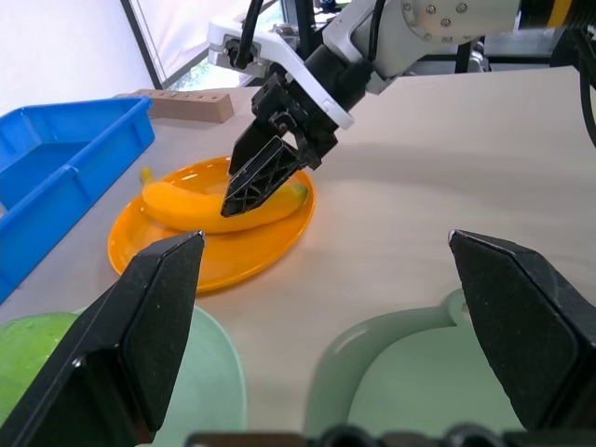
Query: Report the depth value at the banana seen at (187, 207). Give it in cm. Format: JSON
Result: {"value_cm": 33.3}
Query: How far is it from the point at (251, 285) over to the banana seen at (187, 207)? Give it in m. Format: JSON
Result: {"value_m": 0.099}
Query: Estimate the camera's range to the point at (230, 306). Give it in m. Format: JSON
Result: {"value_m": 0.278}
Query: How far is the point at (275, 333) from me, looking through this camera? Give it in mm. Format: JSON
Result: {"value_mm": 253}
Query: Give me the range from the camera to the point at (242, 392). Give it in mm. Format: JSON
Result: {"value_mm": 215}
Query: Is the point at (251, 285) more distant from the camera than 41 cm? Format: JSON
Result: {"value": false}
